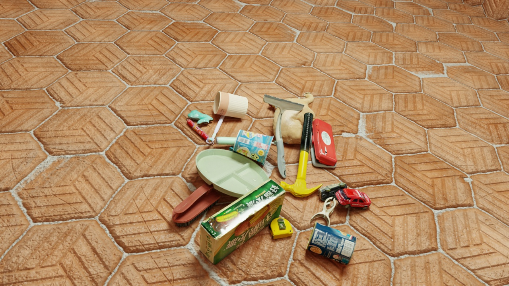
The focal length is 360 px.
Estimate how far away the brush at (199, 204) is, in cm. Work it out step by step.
Edge pixels: (173, 222), (213, 188)
Actual size across the view ≈ 14.0 cm
Apparent size = √((213 - 173)² + (222 - 188)²) = 52 px
Depth = focal length · actual size / apparent size = 360 · 14.0 / 52 = 96.9 cm
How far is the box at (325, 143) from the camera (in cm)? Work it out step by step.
Edge pixels: (318, 118), (325, 167)
Actual size across the view ≈ 17.1 cm
Apparent size = √((325 - 318)² + (167 - 118)²) = 49 px
Depth = focal length · actual size / apparent size = 360 · 17.1 / 49 = 125.6 cm
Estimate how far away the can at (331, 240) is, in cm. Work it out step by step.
Edge pixels: (311, 235), (353, 251)
Actual size across the view ≈ 11.5 cm
Apparent size = √((353 - 311)² + (251 - 235)²) = 45 px
Depth = focal length · actual size / apparent size = 360 · 11.5 / 45 = 92.0 cm
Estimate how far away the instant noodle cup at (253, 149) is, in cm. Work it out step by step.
Edge pixels: (236, 137), (269, 149)
Actual size across the view ≈ 11.1 cm
Apparent size = √((269 - 236)² + (149 - 137)²) = 35 px
Depth = focal length · actual size / apparent size = 360 · 11.1 / 35 = 114.2 cm
